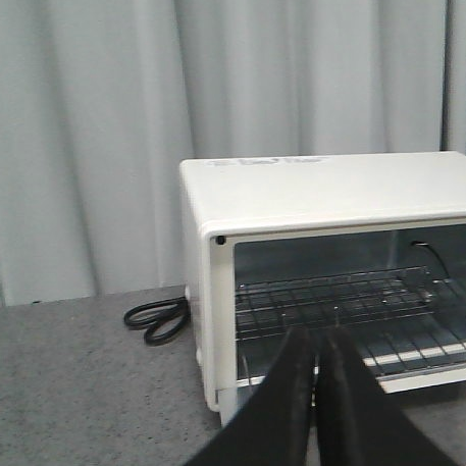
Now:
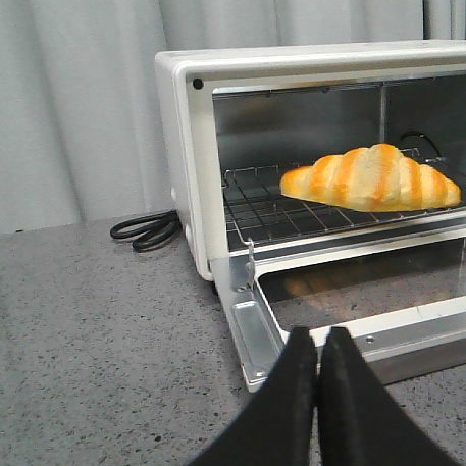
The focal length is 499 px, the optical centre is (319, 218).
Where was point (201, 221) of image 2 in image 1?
[213, 355]
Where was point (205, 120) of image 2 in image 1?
[225, 269]
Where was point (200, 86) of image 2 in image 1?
[222, 242]
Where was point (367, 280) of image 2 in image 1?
hidden
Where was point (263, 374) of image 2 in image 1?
out of view
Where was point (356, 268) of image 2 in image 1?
hidden
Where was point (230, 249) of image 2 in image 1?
[239, 378]
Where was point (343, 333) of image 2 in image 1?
on the gripper
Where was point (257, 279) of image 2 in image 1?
hidden
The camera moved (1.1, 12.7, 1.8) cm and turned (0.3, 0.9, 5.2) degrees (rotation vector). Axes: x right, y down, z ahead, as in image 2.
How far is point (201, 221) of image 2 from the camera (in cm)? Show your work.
In image 1: (213, 355)
Lens distortion: small
Corrected for the turn = (213, 355) rotated by (-0.3, -0.9, -5.2) degrees = (218, 368)
Parallax in y = 368 − 221 = 147 px
Pixels from centre = 368 − 218 = 150 px
Depth = (focal length × move down − pixels from centre × move ahead) / parallax = (499 × 12.7 − 150 × 1.8) / 147 = (6337.3 − 270) / 147 = 6067.3 / 147 = 41.3 cm
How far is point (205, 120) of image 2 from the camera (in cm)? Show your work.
In image 1: (225, 269)
Lens distortion: small
Corrected for the turn = (225, 269) rotated by (-0.3, -0.9, -5.2) degrees = (222, 280)
Parallax in y = 280 − 120 = 160 px
Pixels from centre = 280 − 218 = 62 px
Depth = (focal length × move down − pixels from centre × move ahead) / parallax = (499 × 12.7 − 62 × 1.8) / 160 = (6337.3 − 111.6) / 160 = 6225.7 / 160 = 38.9 cm
